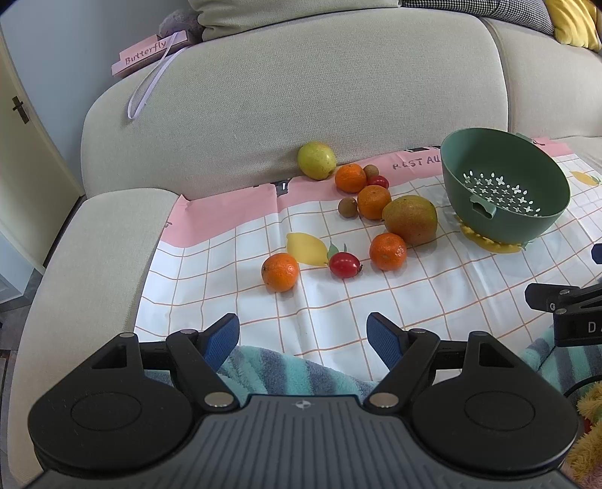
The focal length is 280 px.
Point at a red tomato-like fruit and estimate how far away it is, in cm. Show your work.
Location: (344, 264)
Edges: (336, 253), (352, 277)
Span in pixels = √((352 − 336)² + (277 − 253)²) = 29 px
True span ≈ 3.3 cm
Depth = focal length × true span / span in pixels = 280 × 3.3 / 29 = 31.9 cm
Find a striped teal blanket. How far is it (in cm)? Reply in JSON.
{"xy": [282, 371], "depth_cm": 17.4}
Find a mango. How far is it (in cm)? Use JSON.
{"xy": [410, 218], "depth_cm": 30.4}
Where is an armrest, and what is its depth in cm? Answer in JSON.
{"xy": [94, 245], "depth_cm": 38.2}
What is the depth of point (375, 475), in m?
0.037
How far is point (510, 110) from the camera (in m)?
0.453
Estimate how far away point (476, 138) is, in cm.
33.7
